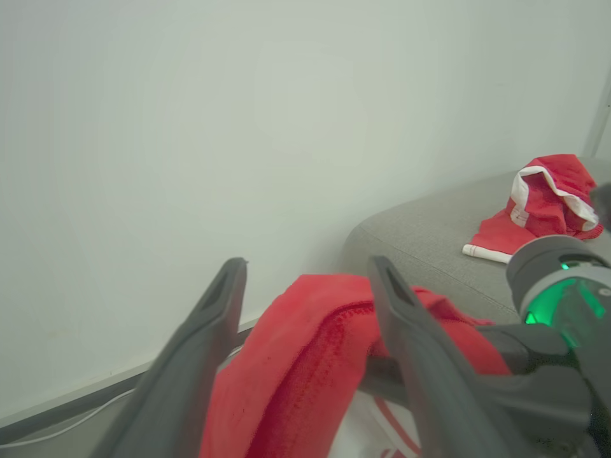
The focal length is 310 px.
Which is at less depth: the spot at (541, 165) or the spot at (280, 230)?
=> the spot at (541, 165)
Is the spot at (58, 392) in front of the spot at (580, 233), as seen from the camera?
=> no
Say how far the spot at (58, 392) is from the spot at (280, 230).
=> approximately 0.585 m
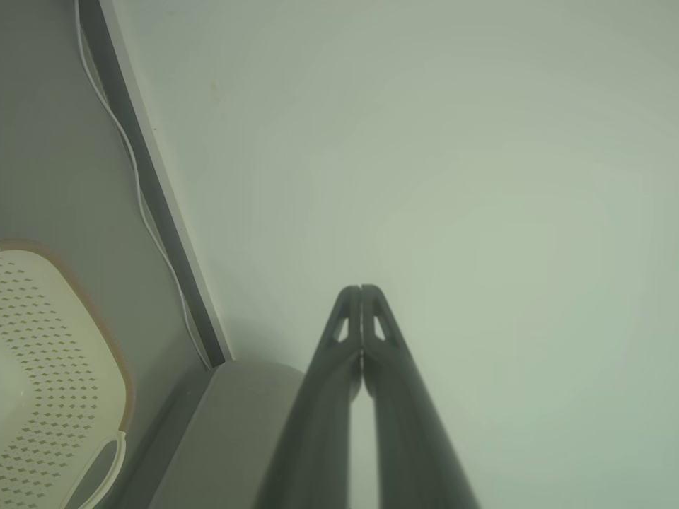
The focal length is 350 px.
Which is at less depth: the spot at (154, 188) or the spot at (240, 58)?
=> the spot at (240, 58)
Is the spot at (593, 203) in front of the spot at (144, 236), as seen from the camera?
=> yes
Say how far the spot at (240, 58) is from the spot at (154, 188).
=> approximately 0.329 m
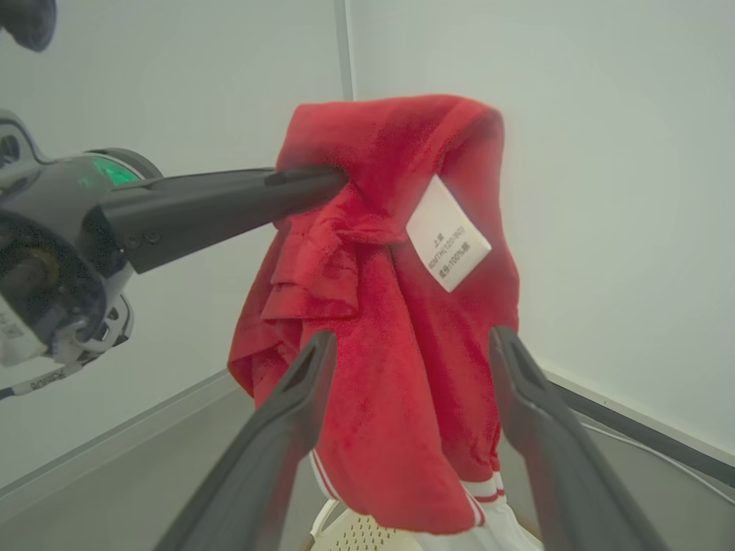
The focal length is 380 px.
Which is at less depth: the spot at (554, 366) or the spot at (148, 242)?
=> the spot at (148, 242)
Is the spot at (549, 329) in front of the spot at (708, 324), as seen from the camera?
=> no
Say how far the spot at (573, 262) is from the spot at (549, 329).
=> approximately 0.158 m
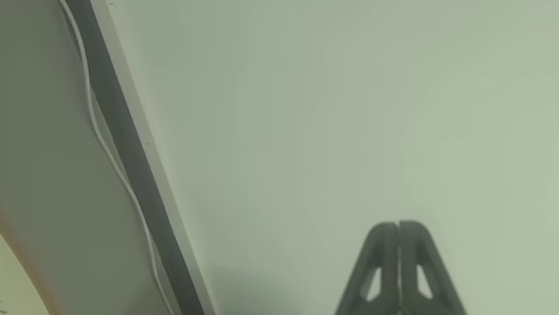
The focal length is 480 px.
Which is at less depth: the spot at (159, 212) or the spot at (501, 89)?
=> the spot at (501, 89)
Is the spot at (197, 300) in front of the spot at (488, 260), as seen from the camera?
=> no
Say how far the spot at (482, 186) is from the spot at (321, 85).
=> approximately 0.301 m
